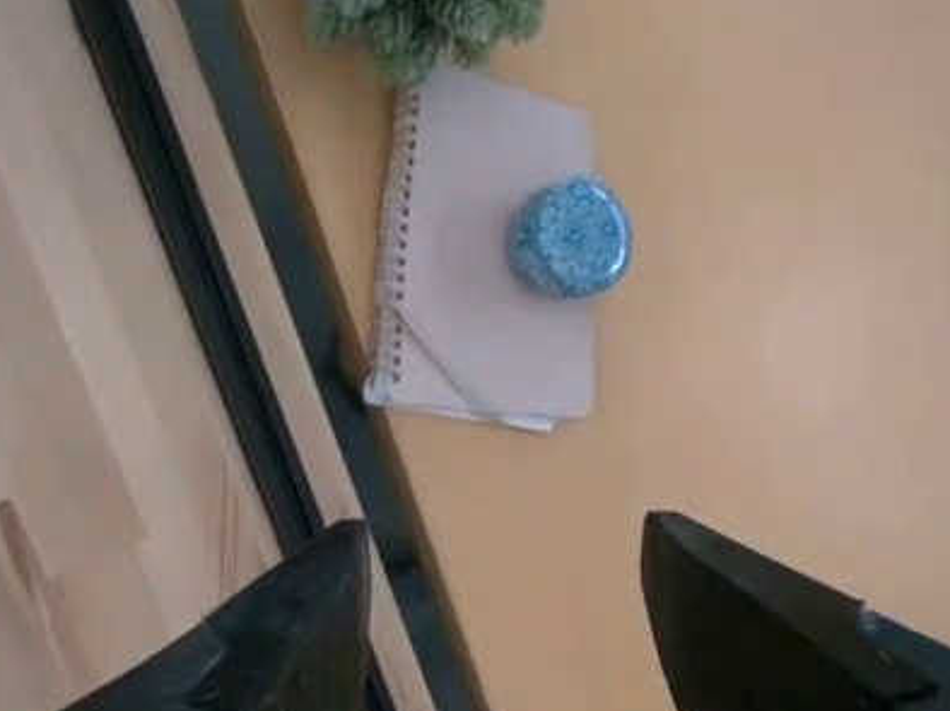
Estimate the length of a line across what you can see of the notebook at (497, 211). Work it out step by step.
True size ~ 18.2 cm
Edges: (475, 419), (511, 86)
Size in pixels = sqrt((511 - 475)**2 + (419 - 86)**2) = 335 px
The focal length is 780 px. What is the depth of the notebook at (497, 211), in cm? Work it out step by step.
Depth = focal length * true size / size in pixels = 780 * 18.2 / 335 = 42.4 cm
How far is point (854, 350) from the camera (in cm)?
56.9
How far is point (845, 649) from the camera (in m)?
0.066
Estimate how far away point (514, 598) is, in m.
0.436
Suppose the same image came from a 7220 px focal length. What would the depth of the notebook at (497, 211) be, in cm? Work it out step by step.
Depth = focal length * true size / size in pixels = 7220 * 18.2 / 335 = 392.3 cm
